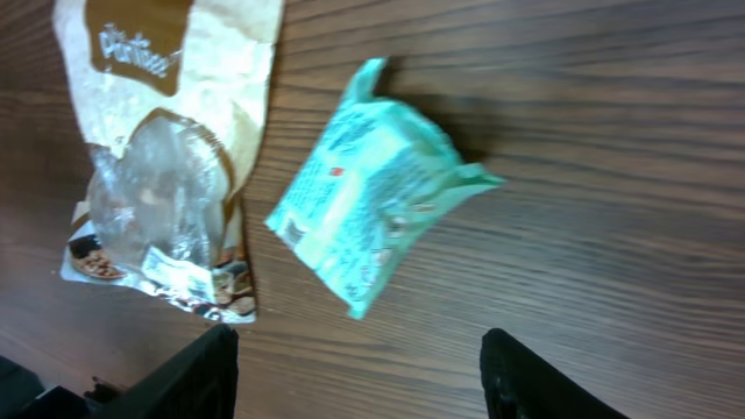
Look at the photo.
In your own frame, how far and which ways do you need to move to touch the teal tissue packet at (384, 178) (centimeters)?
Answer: 0.6 cm to the right, 1.8 cm up and 7.4 cm forward, gripper frame.
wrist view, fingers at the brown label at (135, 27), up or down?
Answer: Up, as the camera sees it.
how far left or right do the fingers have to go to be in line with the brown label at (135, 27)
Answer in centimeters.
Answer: Estimate: 12.1 cm to the left.
